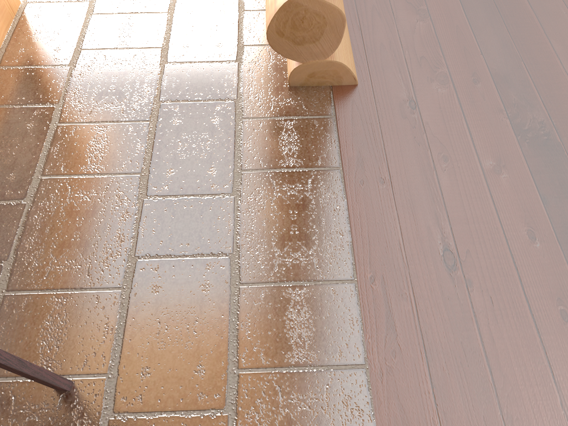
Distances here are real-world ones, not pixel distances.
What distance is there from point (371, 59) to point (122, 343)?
173cm

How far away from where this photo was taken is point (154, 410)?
4.91ft

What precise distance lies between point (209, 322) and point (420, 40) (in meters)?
1.79

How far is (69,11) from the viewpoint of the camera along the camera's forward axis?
8.74 feet

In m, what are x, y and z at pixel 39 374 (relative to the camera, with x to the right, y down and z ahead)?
(-0.69, 0.45, 1.38)

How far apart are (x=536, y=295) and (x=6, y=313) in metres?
1.82

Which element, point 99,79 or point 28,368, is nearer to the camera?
point 28,368

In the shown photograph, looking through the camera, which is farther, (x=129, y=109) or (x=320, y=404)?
(x=129, y=109)

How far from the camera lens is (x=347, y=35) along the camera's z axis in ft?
7.98

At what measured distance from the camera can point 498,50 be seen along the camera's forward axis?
246cm

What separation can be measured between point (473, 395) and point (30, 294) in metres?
1.51

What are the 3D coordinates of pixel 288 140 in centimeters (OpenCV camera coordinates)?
(2, -31, 212)

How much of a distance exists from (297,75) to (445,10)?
1011 millimetres

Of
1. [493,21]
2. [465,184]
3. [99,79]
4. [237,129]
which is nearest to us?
[465,184]

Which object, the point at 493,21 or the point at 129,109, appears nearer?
the point at 129,109

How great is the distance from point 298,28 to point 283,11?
0.10 m

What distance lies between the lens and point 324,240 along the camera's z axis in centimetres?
184

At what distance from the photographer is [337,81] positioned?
2301 mm

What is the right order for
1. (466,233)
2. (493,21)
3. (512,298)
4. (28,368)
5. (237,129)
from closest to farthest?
(28,368) < (512,298) < (466,233) < (237,129) < (493,21)

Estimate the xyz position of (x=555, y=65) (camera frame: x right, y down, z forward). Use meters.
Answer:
(1.32, -0.72, 2.40)

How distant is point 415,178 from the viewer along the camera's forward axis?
2001 mm

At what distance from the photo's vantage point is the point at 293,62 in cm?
226

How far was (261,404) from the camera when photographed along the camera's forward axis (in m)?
1.50
